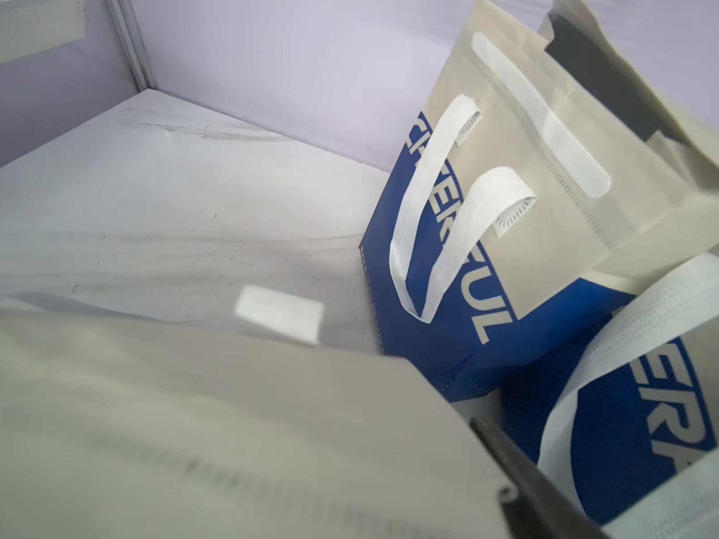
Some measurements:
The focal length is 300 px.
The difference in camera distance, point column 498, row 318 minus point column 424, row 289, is -63 mm.
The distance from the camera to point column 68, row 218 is 375 mm.
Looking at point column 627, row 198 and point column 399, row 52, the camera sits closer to point column 627, row 198.
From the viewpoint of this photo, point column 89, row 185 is 411 mm away.
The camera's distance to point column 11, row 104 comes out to 425 mm.
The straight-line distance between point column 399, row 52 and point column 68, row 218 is 486 mm.
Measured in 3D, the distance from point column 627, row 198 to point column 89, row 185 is 566 mm.
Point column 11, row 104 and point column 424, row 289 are 630 mm apart.
